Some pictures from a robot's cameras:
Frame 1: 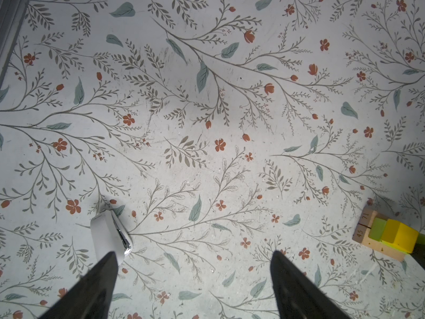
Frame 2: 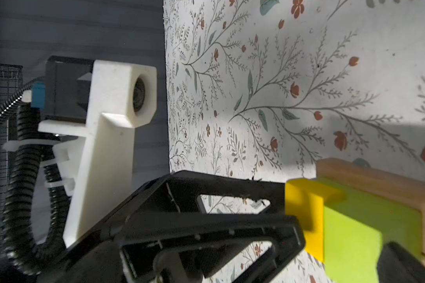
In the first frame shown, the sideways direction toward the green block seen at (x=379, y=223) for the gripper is right.
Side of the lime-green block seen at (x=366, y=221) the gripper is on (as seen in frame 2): left
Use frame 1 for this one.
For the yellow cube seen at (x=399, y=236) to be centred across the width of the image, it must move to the left.
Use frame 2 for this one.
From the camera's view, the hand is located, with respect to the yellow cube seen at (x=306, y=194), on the left.
